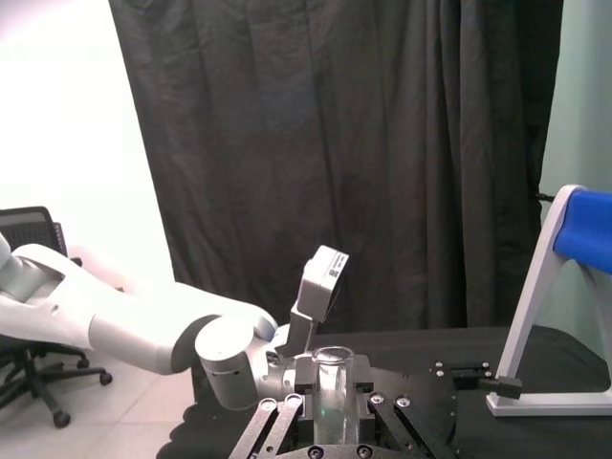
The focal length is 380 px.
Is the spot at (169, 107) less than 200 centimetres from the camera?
yes

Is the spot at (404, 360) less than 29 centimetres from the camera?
no

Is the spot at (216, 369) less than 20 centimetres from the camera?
no

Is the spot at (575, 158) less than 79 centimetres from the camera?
no

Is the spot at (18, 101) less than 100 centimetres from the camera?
no

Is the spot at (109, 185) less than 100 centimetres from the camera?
no

